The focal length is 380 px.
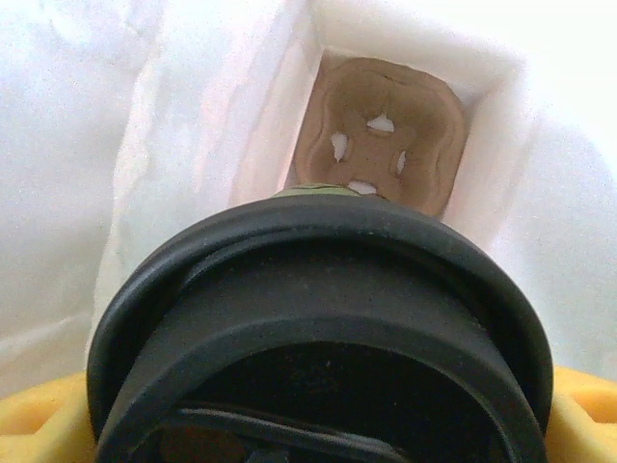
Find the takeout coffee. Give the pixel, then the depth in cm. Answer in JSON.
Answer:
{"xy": [318, 319], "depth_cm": 4.8}

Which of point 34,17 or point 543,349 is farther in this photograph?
point 34,17

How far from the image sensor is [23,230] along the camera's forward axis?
1.048 feet

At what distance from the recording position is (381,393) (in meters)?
0.059

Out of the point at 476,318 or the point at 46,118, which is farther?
the point at 46,118

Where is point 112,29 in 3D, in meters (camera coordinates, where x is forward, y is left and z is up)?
(0.303, 0.162, 0.164)

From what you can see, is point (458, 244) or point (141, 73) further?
point (141, 73)

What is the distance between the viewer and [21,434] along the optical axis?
63 millimetres

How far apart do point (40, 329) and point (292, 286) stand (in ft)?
1.209

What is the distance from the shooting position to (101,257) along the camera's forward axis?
0.320 metres

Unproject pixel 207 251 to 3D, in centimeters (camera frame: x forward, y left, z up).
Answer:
(6.0, 1.7, -0.3)

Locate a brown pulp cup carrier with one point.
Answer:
(386, 145)

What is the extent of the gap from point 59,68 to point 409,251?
1.184 ft

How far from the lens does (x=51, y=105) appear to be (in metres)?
0.306

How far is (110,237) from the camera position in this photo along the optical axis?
1.045ft

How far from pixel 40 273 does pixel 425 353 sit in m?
0.373

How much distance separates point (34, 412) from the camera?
0.070 meters

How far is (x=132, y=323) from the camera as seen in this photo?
0.213 ft

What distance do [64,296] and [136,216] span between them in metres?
0.098
